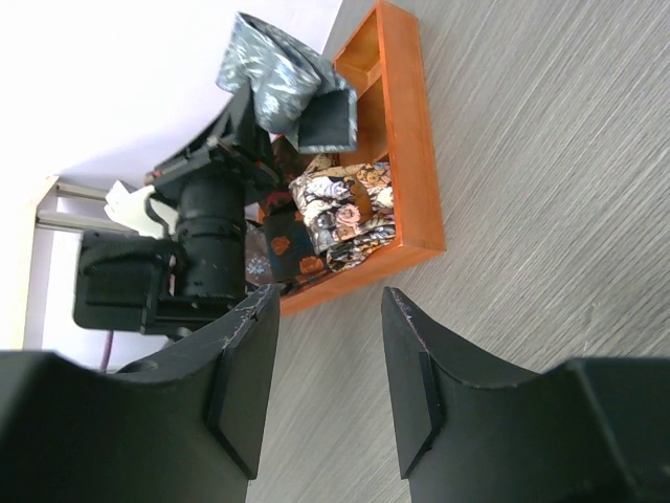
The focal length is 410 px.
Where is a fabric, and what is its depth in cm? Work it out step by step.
Pixel: (296, 84)
Edges: (226, 50), (356, 132)
Span in the image = sqrt((356 - 226)**2 + (132 - 50)**2) = 154 px
Real span ~ 13.8 cm
Depth = focal length * real span / span in the image = 410 * 13.8 / 154 = 36.7 cm
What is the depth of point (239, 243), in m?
0.331
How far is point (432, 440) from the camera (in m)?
0.076
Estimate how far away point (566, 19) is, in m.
0.274
